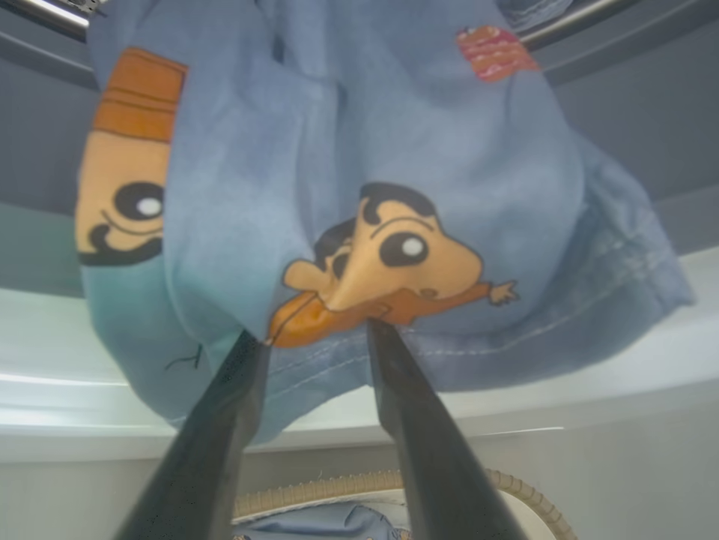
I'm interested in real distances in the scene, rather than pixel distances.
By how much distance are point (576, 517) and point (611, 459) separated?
2.95 inches

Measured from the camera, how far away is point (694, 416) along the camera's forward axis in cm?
44.2

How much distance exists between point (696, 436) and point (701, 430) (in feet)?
0.045

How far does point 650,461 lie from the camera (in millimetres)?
405

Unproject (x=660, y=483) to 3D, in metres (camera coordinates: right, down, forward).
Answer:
(0.309, 0.220, 0.395)

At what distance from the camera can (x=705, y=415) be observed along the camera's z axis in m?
0.445

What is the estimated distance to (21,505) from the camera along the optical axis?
0.876ft

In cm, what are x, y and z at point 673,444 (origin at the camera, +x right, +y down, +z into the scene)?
(34.2, 19.0, 42.0)

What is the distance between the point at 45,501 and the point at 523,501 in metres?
0.359

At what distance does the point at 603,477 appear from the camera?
1.267 ft

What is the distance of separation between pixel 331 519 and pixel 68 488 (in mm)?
217

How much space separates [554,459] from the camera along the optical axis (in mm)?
384

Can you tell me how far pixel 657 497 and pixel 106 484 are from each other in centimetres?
52.2

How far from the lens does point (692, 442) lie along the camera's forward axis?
1.396 feet

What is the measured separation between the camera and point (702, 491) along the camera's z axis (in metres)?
0.401

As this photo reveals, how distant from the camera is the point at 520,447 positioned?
38.3 cm

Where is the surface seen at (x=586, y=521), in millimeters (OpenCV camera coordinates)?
(214, 238, 363)
